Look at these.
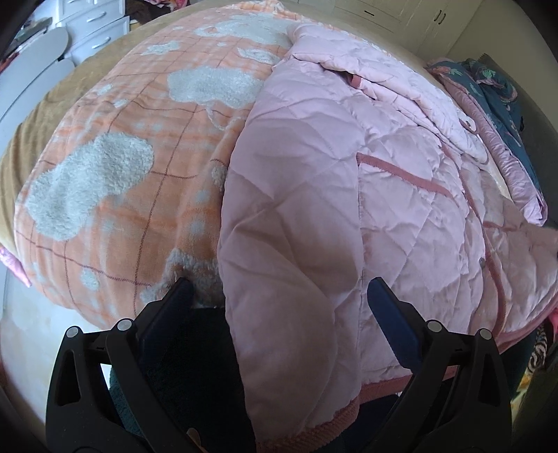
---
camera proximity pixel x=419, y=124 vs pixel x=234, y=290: pixel x=234, y=290
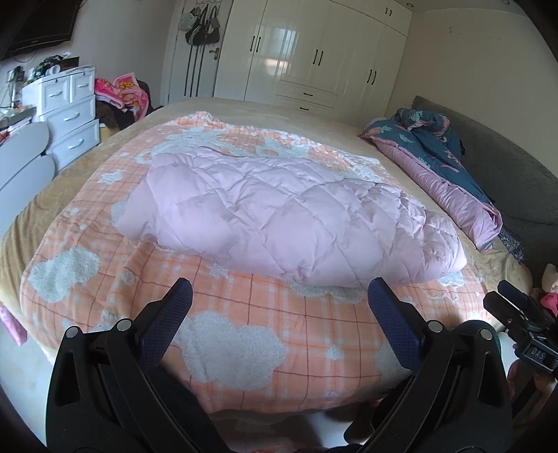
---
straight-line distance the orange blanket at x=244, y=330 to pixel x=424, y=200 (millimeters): 858
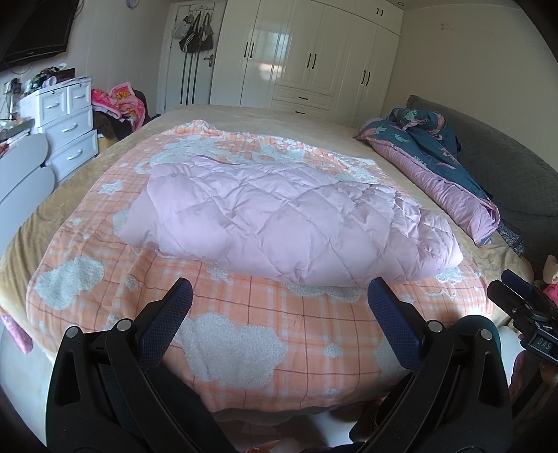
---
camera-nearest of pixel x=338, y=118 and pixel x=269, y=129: pixel x=269, y=129
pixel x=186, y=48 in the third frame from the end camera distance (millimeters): 233
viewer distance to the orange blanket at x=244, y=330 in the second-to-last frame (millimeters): 228
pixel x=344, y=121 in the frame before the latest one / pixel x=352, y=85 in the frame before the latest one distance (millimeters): 543
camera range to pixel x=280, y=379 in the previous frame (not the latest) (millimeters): 198
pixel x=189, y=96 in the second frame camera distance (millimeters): 2701
